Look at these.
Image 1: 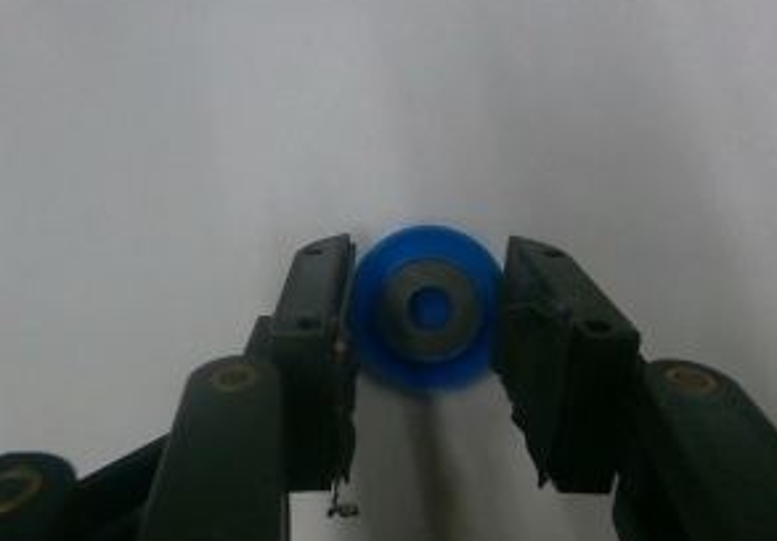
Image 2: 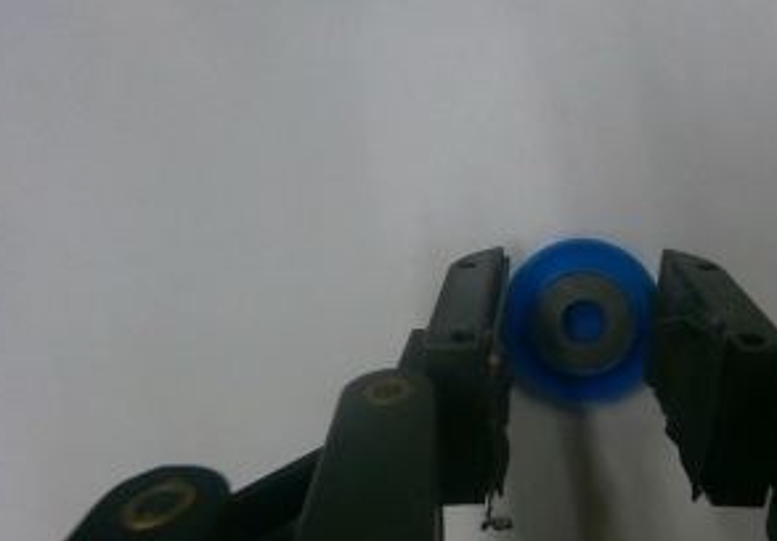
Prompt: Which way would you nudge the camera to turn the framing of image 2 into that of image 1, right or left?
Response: right

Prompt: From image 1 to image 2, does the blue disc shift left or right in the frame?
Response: right

